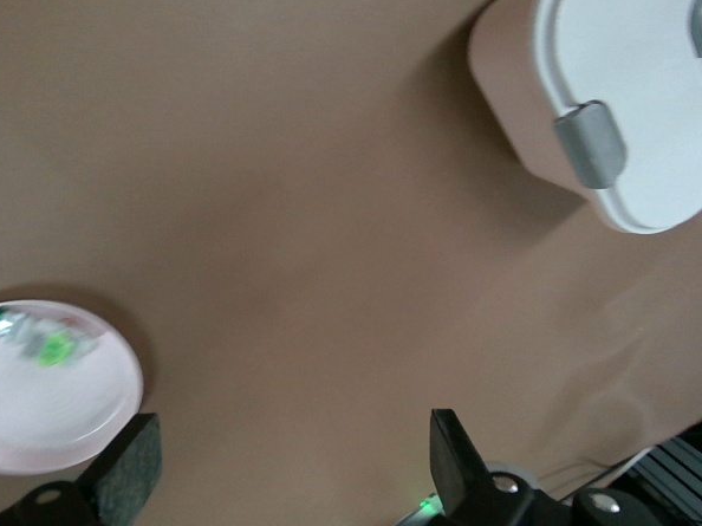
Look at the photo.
How far to the side of the end effector does the pink plate @ (34, 390) lie?
(A) right: 27.3 centimeters (B) left: 27.3 centimeters
(B)
Please say distance from gripper finger tip until the green switch @ (40, 337).
(A) 48.8 centimeters (B) 33.3 centimeters (C) 71.6 centimeters (D) 105.1 centimeters
(B)
Looking down the gripper's axis, how far ahead of the tips is the pink plate @ (34, 390)?
(A) 26.5 centimeters (B) 45.8 centimeters (C) 8.9 centimeters (D) 15.4 centimeters
(A)
